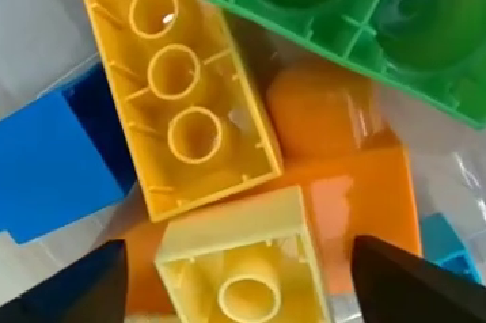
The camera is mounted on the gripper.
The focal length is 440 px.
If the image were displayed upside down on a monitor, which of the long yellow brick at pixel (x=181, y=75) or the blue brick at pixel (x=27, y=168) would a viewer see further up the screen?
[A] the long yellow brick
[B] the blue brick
B
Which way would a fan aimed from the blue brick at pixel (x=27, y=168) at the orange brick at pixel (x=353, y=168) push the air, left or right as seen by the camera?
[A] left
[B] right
B
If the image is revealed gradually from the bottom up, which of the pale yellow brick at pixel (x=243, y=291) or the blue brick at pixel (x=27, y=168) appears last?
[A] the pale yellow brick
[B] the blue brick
B
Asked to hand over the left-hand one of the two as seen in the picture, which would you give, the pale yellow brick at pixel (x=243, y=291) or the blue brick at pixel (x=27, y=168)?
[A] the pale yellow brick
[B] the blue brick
B
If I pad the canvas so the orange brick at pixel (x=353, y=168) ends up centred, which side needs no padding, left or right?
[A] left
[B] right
A
